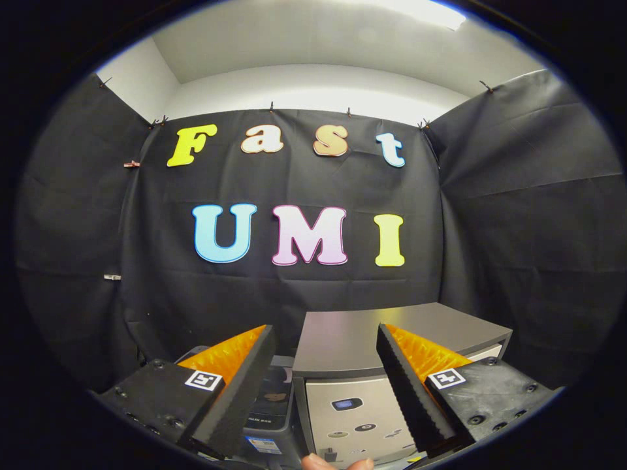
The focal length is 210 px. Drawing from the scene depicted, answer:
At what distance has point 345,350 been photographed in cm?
28.9

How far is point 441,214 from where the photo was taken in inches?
41.47

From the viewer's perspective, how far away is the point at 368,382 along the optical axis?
0.731 ft

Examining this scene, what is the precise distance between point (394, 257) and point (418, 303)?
32.1 centimetres

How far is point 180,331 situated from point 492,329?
4.046 ft

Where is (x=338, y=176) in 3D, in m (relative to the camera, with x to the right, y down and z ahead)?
(0.130, -0.359, 1.098)

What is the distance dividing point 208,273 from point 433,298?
3.825ft

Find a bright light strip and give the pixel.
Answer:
(426, 12)

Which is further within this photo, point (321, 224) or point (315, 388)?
point (321, 224)

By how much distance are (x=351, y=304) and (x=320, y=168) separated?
817 millimetres

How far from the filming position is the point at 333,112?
118.6cm

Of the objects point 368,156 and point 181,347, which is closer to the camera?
point 181,347

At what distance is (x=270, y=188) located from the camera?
103.9cm

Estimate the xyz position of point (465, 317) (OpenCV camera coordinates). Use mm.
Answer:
(328, 204, 346)

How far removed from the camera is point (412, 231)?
3.464ft

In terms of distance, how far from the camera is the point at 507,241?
2.116 feet

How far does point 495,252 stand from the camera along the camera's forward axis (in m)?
0.72

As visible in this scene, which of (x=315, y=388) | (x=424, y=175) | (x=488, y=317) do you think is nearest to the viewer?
(x=315, y=388)

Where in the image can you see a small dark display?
(343, 405)
